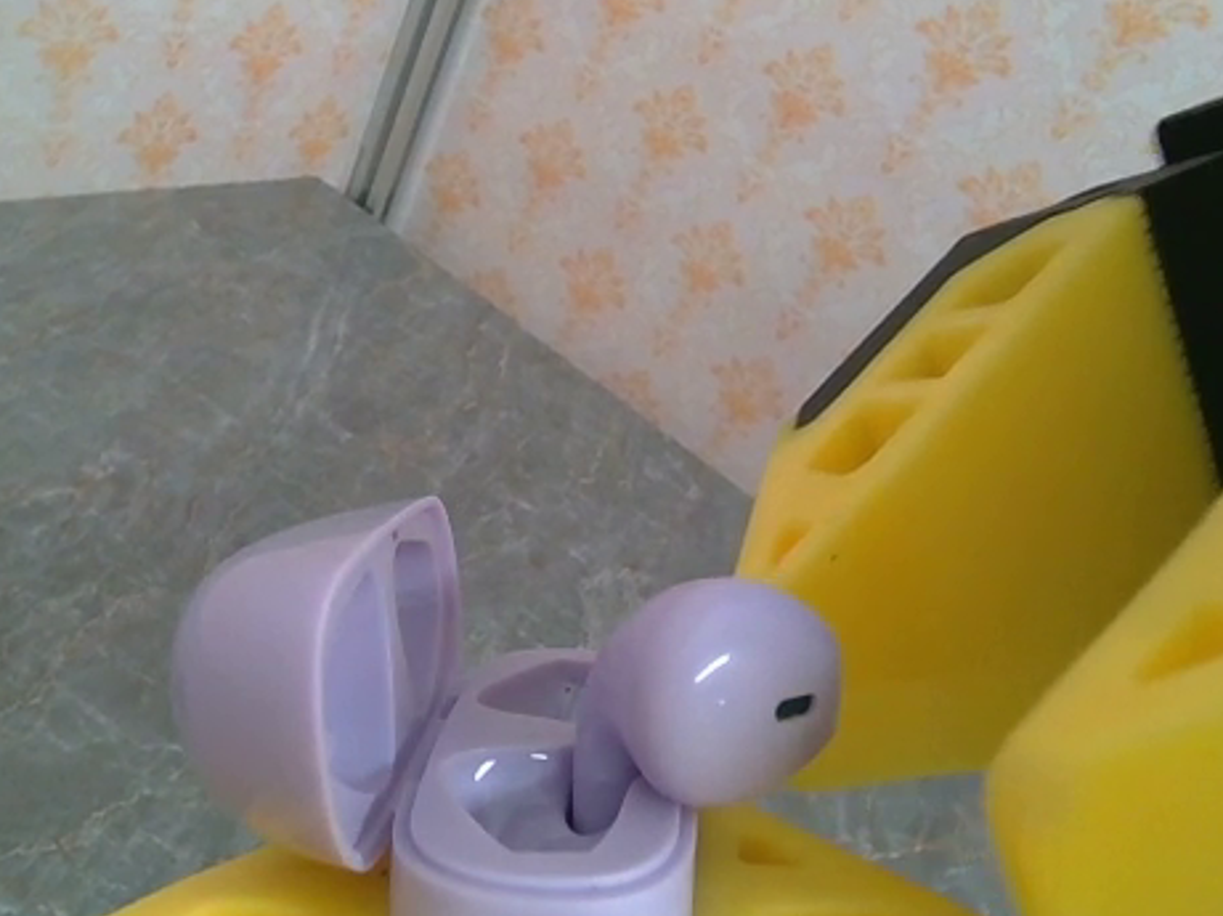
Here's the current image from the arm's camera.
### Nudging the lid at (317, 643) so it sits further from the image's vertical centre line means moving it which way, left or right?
left

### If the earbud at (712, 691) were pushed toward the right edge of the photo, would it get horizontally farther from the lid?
yes

